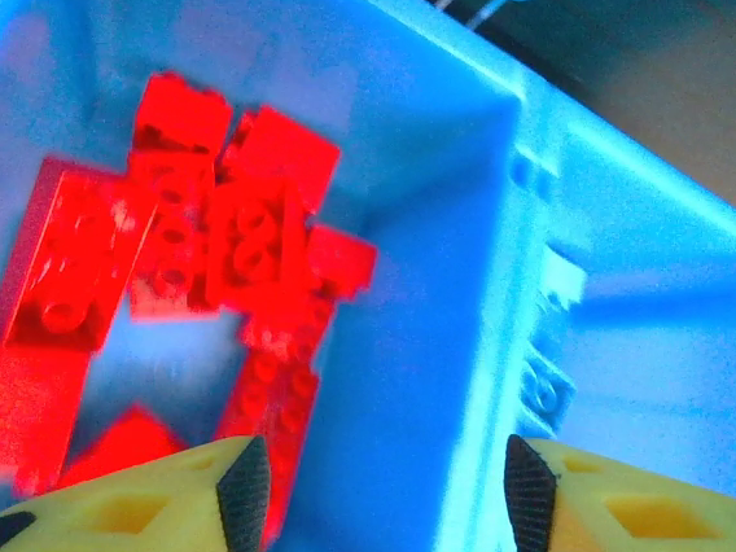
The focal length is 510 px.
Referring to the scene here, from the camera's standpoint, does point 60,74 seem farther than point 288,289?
No

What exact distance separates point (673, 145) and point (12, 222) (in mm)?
326

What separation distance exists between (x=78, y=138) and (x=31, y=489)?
123mm

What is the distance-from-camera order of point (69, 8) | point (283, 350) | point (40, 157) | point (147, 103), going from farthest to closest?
point (283, 350) > point (147, 103) > point (40, 157) > point (69, 8)

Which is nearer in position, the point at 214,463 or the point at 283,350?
the point at 214,463

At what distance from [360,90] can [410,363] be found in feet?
0.32

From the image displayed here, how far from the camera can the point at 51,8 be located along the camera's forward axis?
0.12 m

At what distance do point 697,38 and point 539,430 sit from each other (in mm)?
201

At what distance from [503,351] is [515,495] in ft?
0.22

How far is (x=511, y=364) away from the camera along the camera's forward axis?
15.1 centimetres

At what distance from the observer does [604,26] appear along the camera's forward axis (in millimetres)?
225

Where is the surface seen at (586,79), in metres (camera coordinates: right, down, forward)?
(0.114, -0.102, 0.259)

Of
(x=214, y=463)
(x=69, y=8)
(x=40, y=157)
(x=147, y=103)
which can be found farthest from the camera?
(x=147, y=103)

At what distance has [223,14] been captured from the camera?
0.16 metres

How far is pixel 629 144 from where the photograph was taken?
0.623 feet

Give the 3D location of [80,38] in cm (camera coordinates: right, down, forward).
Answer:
(-8.7, -7.2, 15.5)

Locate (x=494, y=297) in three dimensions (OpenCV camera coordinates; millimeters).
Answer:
(38, 6, 153)

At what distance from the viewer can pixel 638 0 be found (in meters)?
0.21

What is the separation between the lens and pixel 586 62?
0.25 m

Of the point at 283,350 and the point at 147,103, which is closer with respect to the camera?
the point at 147,103

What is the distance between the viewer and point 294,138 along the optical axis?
0.20 meters

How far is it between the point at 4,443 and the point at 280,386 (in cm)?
9.2

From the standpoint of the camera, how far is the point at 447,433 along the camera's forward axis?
0.491 ft
